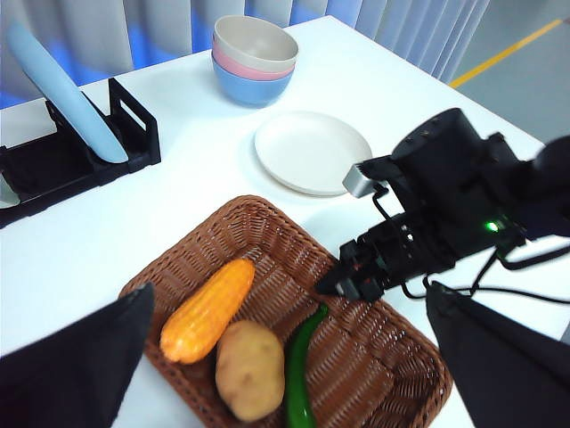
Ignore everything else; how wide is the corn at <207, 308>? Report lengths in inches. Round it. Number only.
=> 2
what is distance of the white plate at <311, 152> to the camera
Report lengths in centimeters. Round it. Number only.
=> 69
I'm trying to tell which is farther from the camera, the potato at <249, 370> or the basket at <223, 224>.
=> basket
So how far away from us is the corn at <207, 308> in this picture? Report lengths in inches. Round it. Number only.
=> 16
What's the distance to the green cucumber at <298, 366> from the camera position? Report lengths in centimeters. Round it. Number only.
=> 41
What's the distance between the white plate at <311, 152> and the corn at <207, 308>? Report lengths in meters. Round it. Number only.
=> 0.36
